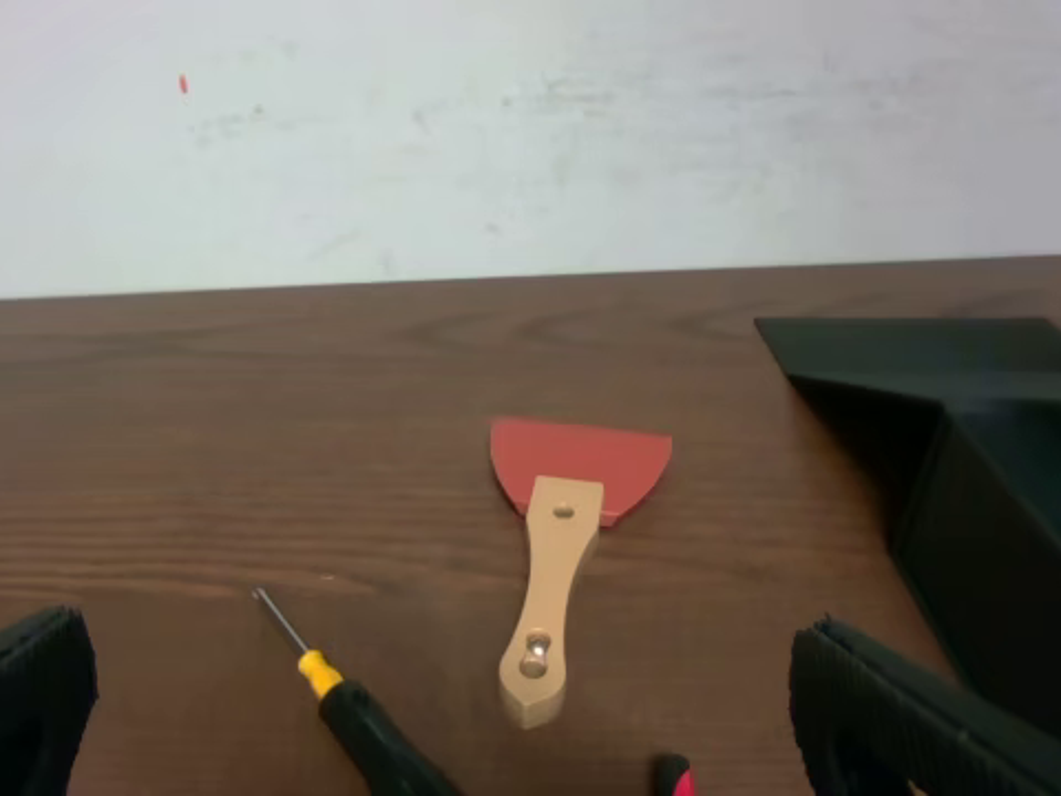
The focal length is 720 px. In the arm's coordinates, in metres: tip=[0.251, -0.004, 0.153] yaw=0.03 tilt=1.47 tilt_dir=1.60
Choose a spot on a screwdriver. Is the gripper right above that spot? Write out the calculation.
Screwdriver: pixel (354, 708)
Spot straight below the gripper: below the picture
Error right in the picture ≈ -0.039 m
Error up in the picture ≈ 0.097 m
Picture right, in the arm's axes = (cos(yaw), sin(yaw)) = (cos(0.03), sin(0.03)) = (1.000, 0.030)
Picture up, in the arm's axes = (-sin(yaw), cos(yaw)) = (-0.030, 1.000)
Move = error right * picture right + error up * picture up = -0.039 * (1.000, 0.030) + 0.097 * (-0.030, 1.000) = (-0.042, 0.096) m
New position = tip + move = (0.251, -0.004) + (-0.042, 0.096) = (0.209, 0.092) m
Distance to move = sqrt((-0.042)^2 + 0.096^2) = 0.105 m
Lined up (within 0.02 m)? 0.105 >= 0.02, so no
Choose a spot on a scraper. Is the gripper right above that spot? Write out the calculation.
Scraper: pixel (558, 553)
Spot straight below the gripper: below the picture
Error right in the picture ≈ 0.043 m
Error up in the picture ≈ 0.170 m
Picture right, in the arm's axes = (cos(yaw), sin(yaw)) = (cos(0.03), sin(0.03)) = (1.000, 0.030)
Picture up, in the arm's axes = (-sin(yaw), cos(yaw)) = (-0.030, 1.000)
Move = error right * picture right + error up * picture up = 0.043 * (1.000, 0.030) + 0.170 * (-0.030, 1.000) = (0.038, 0.171) m
New position = tip + move = (0.251, -0.004) + (0.038, 0.171) = (0.289, 0.167) m
Distance to move = sqrt(0.038^2 + 0.171^2) = 0.175 m
Lined up (within 0.02 m)? 0.175 >= 0.02, so no
